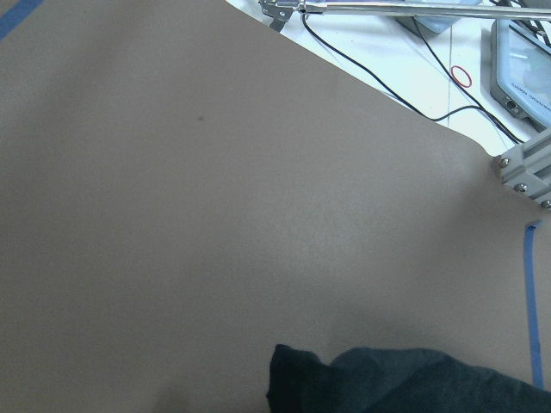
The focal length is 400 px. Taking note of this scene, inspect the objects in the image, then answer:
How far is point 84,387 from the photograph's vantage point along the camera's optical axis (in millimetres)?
169

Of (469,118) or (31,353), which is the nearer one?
(31,353)

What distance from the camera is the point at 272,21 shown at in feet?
1.52

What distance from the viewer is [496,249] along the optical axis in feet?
1.03

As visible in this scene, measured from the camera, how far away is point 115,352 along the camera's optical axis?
179 millimetres

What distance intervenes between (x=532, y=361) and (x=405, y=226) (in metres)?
0.13

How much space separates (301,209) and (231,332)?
3.59 inches

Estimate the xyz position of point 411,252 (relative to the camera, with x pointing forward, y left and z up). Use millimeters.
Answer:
(278, -94, -30)

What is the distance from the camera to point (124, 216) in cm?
20.8

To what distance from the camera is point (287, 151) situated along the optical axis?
0.27 meters

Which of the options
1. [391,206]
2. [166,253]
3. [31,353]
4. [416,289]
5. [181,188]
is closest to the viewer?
[31,353]

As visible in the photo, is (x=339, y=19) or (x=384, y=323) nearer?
(x=384, y=323)

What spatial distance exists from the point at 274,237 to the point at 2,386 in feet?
0.47

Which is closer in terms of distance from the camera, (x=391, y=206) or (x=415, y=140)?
(x=391, y=206)

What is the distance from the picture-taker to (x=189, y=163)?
9.34 inches

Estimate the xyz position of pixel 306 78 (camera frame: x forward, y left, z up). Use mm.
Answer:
(312, -23, 101)

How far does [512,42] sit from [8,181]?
79.8 centimetres

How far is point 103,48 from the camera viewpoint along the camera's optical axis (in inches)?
9.74

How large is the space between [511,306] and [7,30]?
377 millimetres

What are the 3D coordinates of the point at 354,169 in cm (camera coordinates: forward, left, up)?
(29.1, -5.7, 2.8)

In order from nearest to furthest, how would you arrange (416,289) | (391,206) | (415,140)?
(416,289), (391,206), (415,140)

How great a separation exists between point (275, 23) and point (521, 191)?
31.3 cm

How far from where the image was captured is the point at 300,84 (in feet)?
1.00
